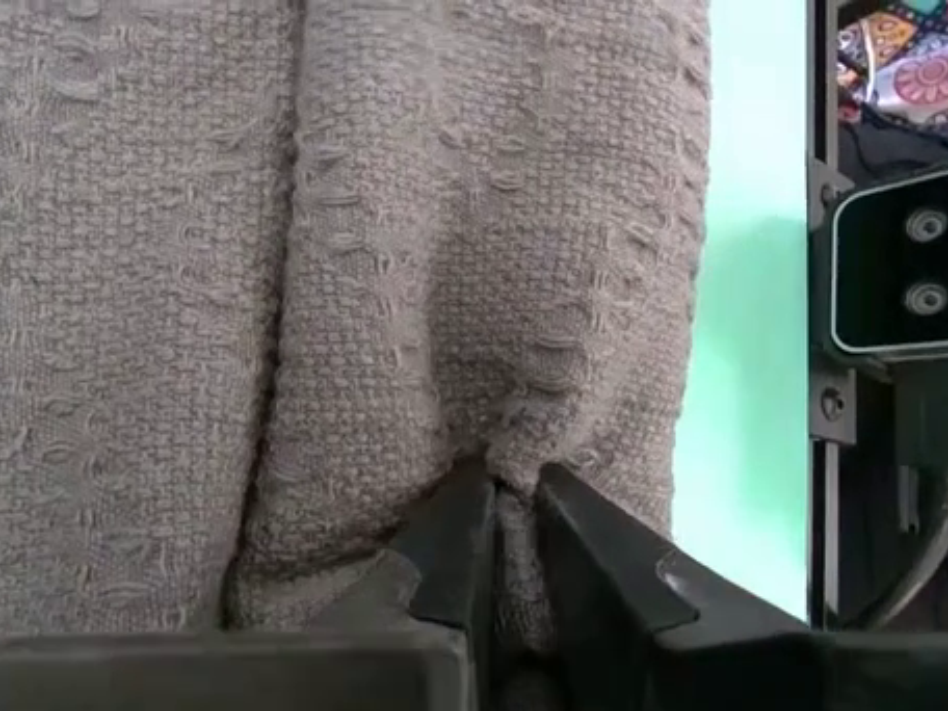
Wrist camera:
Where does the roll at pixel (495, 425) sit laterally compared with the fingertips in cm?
Left: 0.3 cm
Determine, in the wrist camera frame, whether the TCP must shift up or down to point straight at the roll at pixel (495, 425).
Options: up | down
up
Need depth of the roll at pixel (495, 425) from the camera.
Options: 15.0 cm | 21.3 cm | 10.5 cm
10.5 cm
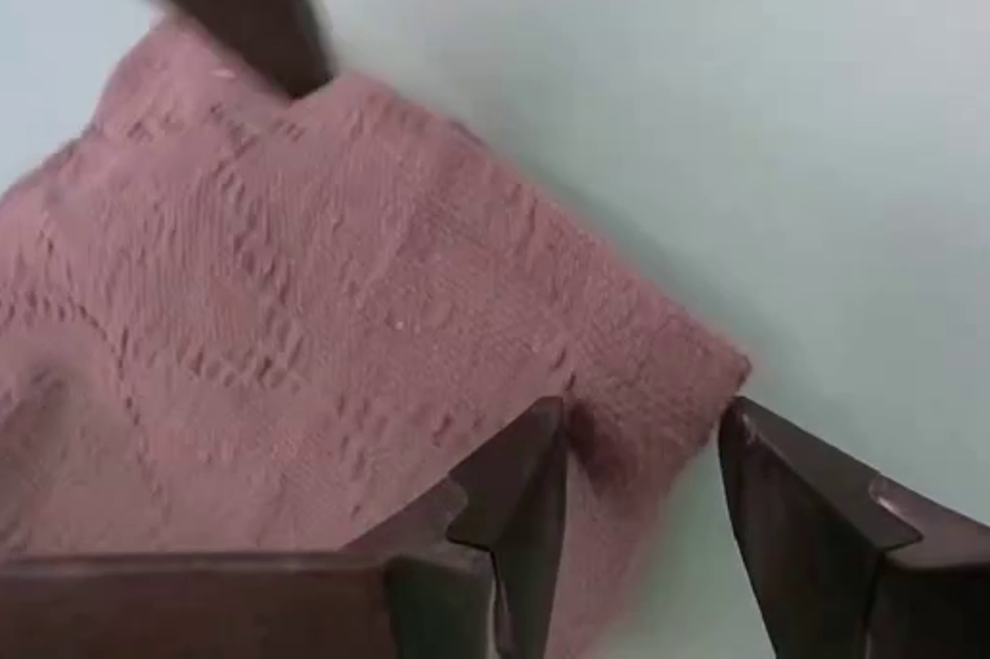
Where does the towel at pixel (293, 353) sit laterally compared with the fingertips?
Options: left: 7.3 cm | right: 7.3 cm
left: 7.3 cm
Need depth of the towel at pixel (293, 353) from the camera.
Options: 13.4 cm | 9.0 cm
13.4 cm
